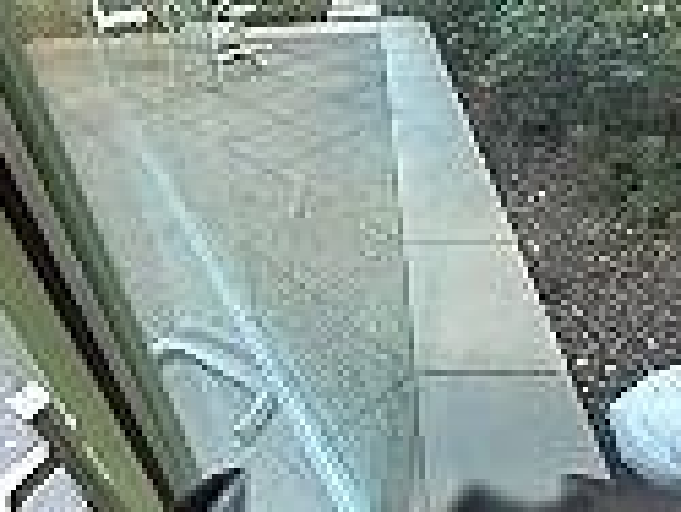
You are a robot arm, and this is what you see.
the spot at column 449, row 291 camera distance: 1.60 meters.
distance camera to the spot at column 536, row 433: 1.20 meters.
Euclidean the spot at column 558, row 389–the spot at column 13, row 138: 1.33 meters.
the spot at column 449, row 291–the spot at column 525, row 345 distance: 0.29 meters.
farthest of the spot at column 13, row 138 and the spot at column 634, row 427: The spot at column 634, row 427.
